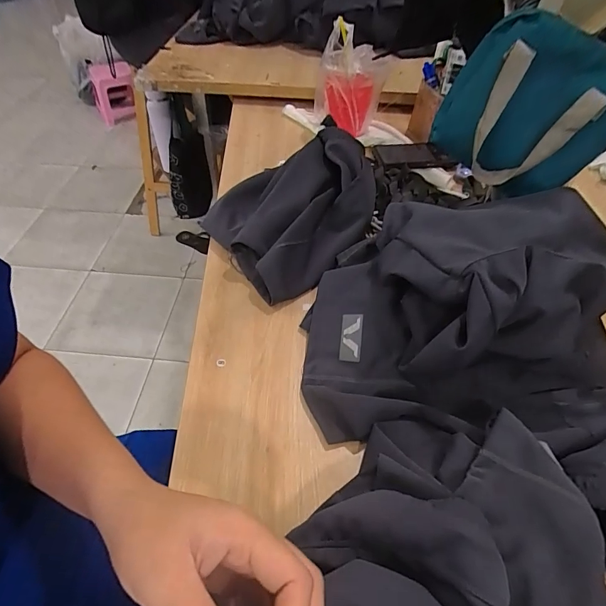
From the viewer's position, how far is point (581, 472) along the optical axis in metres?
0.369

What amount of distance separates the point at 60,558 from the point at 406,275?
0.391 metres

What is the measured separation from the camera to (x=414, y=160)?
2.611ft

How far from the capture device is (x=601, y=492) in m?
0.354

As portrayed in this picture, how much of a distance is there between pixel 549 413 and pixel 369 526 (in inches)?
9.84

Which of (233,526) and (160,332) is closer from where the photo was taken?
(233,526)

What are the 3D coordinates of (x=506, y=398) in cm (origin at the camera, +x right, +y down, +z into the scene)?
(21.6, 10.1, 42.9)

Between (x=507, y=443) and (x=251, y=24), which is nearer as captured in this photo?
(x=507, y=443)

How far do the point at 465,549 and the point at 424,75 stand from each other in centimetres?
84.9

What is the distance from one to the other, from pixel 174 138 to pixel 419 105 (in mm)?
767

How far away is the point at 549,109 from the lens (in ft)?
1.567

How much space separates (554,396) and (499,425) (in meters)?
0.109

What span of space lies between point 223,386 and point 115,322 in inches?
47.32

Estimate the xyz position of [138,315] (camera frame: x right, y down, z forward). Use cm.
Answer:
(-64.2, 4.8, 151.9)

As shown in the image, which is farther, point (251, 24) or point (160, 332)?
point (160, 332)

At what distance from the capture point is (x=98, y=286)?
1.622m

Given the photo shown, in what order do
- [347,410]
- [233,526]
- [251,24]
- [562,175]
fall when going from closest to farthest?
1. [233,526]
2. [347,410]
3. [562,175]
4. [251,24]

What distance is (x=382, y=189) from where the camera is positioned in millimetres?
682

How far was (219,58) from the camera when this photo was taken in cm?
101.6

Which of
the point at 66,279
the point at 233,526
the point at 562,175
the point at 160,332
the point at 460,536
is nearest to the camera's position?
the point at 233,526

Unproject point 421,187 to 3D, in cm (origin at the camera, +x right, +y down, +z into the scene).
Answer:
(20.3, -19.8, 70.1)

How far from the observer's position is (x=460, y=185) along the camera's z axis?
29.37 inches

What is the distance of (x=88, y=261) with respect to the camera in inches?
66.19
